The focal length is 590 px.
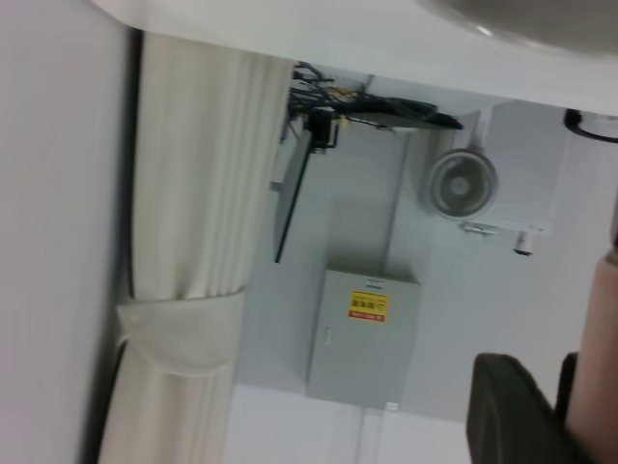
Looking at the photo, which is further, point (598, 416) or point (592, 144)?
point (592, 144)

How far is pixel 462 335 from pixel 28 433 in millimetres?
2553

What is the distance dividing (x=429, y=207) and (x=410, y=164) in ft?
0.74

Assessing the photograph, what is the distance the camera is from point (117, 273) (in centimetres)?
77.9

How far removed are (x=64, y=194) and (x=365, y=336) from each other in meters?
2.42

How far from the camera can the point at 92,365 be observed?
743 millimetres

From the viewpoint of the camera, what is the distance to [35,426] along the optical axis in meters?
0.61

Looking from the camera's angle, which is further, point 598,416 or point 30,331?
point 30,331

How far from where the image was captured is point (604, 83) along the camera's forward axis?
0.49 m

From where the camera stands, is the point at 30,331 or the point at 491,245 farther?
the point at 491,245

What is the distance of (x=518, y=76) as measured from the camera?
0.54 metres

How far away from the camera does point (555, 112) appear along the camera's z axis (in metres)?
2.67

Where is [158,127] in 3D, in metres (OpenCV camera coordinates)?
(-0.172, -0.131, 0.701)

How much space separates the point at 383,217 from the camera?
2.88 m

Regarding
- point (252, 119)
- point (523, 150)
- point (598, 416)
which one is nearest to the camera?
point (598, 416)

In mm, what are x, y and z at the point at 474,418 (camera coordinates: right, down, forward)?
(35, 37, 122)

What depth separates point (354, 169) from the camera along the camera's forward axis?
2.87 meters

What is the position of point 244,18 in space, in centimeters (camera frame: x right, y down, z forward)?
(-5.2, -19.1, 51.8)

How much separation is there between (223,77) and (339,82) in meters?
0.80

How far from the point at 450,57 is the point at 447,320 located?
2526 mm

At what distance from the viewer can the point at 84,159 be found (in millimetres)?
625

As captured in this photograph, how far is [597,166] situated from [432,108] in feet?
5.17

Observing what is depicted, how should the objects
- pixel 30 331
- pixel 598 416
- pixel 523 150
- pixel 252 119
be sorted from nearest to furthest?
pixel 598 416 < pixel 30 331 < pixel 252 119 < pixel 523 150
